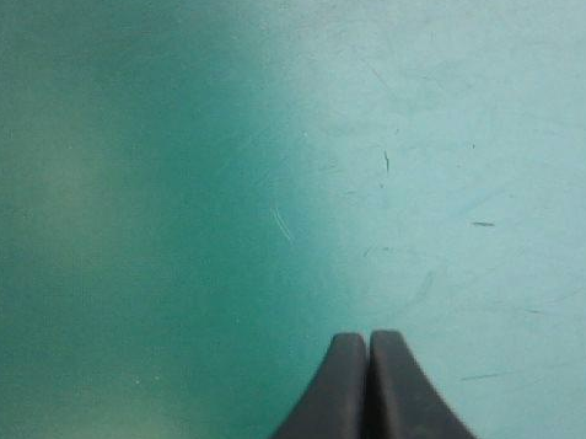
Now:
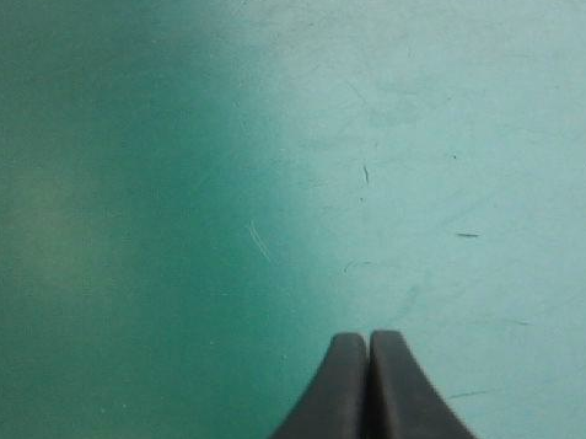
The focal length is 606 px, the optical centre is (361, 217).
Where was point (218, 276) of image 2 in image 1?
[242, 257]
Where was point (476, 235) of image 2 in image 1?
[491, 224]
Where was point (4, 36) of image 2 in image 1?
[32, 12]
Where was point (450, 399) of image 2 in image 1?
[461, 381]
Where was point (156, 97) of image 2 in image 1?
[182, 78]
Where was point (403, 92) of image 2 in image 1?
[424, 78]
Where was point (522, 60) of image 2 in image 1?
[544, 48]
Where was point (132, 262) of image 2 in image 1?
[160, 241]
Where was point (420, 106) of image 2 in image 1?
[441, 93]
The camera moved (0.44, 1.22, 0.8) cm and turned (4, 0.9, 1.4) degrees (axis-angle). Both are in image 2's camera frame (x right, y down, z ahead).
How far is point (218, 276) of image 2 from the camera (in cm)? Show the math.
Same point in image 1: (242, 257)
Lens distortion: small
Without the rotation = (242, 257) rotated by (-4, -0.9, -1.4) degrees = (233, 303)
Parallax in y = 303 − 276 = 27 px
Pixels from centre = 303 − 217 = 86 px
Depth = (focal length × move down − pixels from centre × move ahead) / parallax = (606 × 1.22 − 86 × 0.8) / 27 = (739.32 − 68.8) / 27 = 670.52 / 27 = 24.8 cm
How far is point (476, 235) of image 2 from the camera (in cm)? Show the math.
Same point in image 1: (491, 224)
Lens distortion: small
Without the rotation = (491, 224) rotated by (-4, -0.9, -1.4) degrees = (482, 263)
Parallax in y = 263 − 235 = 28 px
Pixels from centre = 263 − 217 = 46 px
Depth = (focal length × move down − pixels from centre × move ahead) / parallax = (606 × 1.22 − 46 × 0.8) / 28 = (739.32 − 36.8) / 28 = 702.52 / 28 = 25.1 cm
